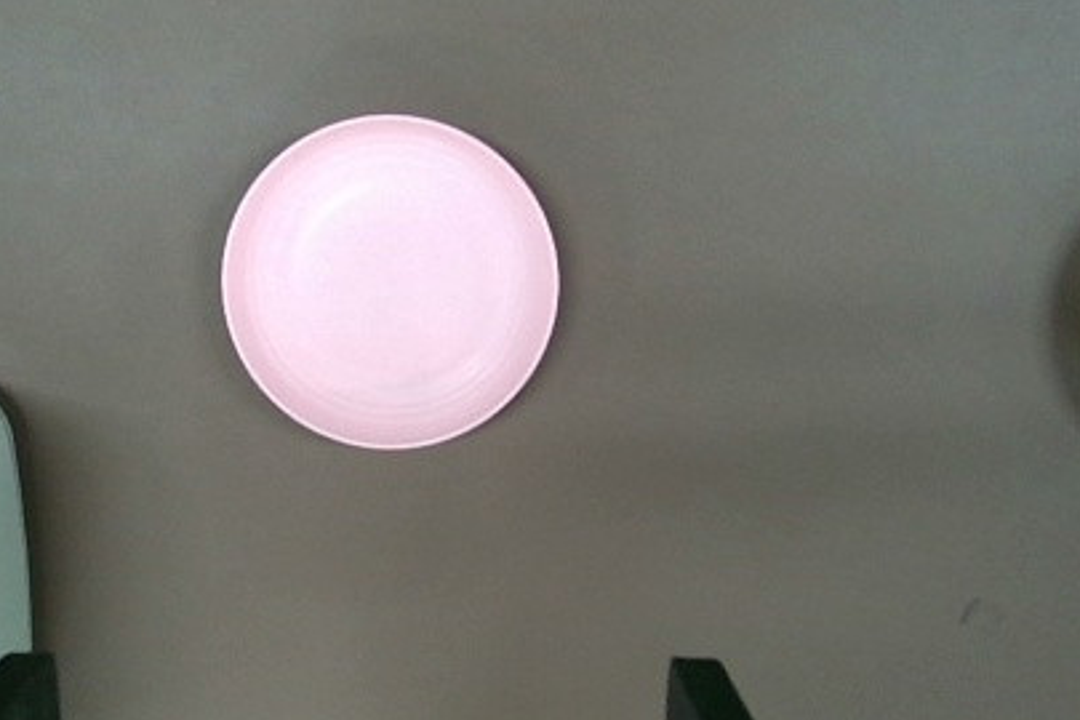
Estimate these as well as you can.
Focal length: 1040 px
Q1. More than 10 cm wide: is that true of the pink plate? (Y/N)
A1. Y.

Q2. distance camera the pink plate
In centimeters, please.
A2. 63.4 cm.

